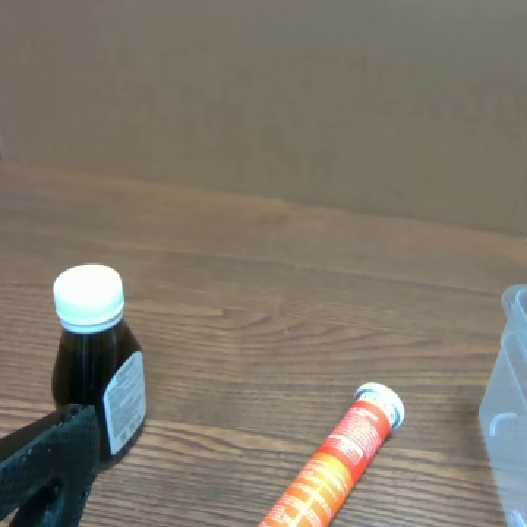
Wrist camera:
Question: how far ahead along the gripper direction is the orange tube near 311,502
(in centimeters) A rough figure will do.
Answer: 8cm

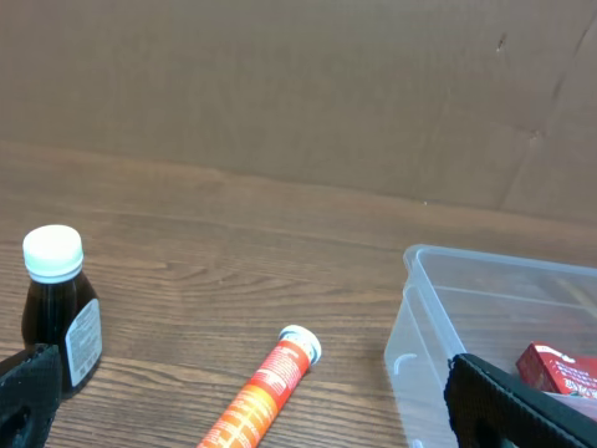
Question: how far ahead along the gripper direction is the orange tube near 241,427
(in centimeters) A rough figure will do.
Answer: 8cm

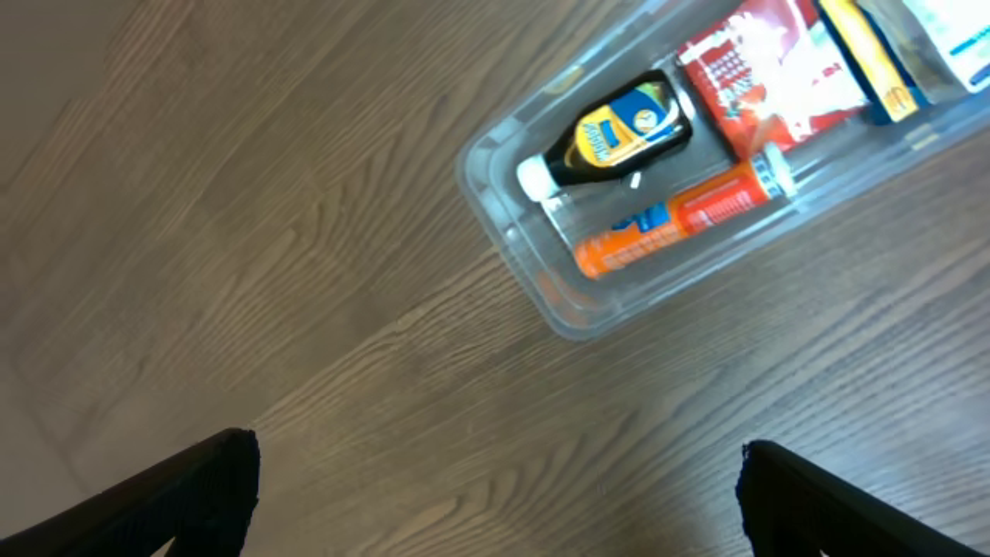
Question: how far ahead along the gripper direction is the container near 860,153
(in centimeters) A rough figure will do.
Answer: 24cm

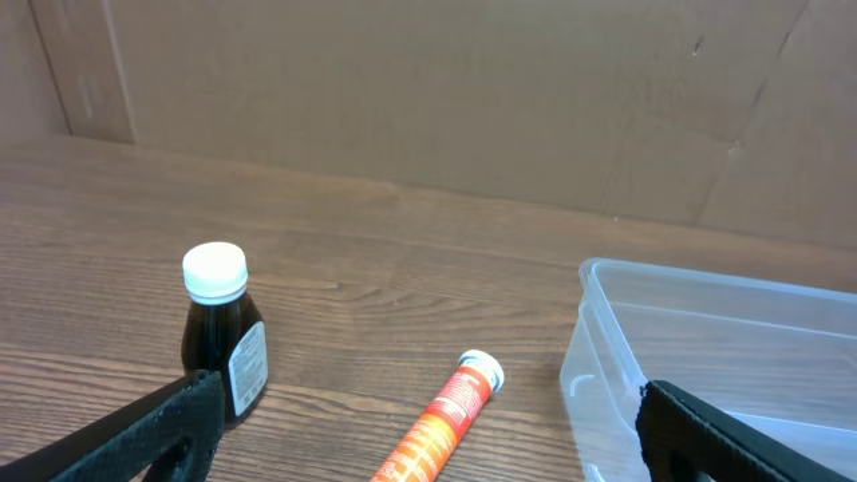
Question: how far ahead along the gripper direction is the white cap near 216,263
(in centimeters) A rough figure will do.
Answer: 12cm

